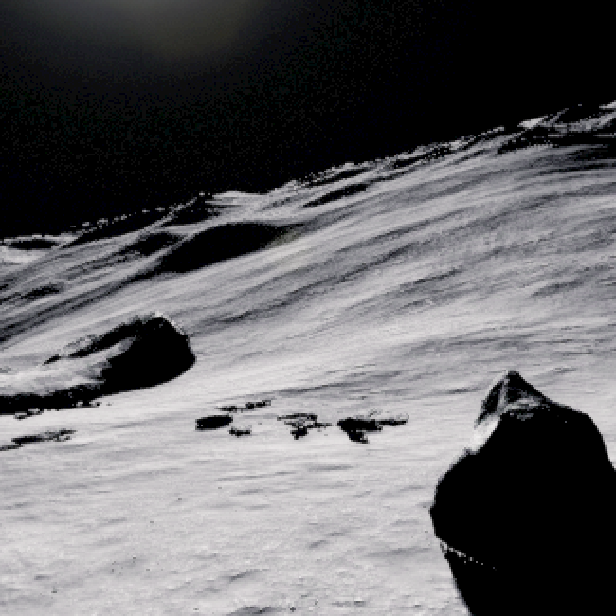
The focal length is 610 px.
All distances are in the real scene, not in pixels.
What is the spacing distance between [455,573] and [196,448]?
35.5 ft

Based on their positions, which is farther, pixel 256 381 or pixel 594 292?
pixel 594 292

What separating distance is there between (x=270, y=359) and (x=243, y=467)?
28.9 m

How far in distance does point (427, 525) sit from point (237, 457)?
279 inches

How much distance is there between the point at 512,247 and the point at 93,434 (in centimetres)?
4997

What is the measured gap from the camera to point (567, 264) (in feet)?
159

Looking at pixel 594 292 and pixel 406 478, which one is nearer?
pixel 406 478

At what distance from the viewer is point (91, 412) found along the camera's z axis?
94.6ft

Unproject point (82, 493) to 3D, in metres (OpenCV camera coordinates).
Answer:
(-5.21, 4.36, 13.92)

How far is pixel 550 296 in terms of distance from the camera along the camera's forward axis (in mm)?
40009

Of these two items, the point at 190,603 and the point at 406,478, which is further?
the point at 406,478

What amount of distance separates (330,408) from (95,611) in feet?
48.4

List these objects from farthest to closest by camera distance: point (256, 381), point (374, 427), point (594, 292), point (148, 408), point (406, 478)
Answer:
point (594, 292)
point (256, 381)
point (148, 408)
point (374, 427)
point (406, 478)

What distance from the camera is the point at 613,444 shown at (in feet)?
45.6

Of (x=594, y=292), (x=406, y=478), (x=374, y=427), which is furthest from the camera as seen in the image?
(x=594, y=292)

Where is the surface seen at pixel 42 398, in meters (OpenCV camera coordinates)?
(-17.25, 6.14, 39.86)

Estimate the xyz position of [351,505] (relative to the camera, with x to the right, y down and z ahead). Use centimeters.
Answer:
(82, 375, 1108)

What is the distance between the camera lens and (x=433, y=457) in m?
13.9

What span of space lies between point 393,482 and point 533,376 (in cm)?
1310

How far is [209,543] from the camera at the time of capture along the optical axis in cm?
1008

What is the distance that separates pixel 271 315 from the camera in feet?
221

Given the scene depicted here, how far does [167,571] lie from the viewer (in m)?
9.22

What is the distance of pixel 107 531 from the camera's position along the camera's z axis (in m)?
11.2
